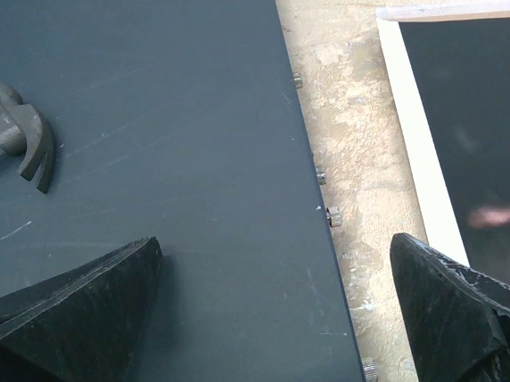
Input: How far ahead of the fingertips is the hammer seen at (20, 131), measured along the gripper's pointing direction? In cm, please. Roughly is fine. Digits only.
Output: 5
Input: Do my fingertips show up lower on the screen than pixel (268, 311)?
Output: no
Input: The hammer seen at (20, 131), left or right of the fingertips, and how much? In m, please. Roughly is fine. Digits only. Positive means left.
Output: +0.12
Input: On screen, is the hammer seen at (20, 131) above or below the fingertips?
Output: above
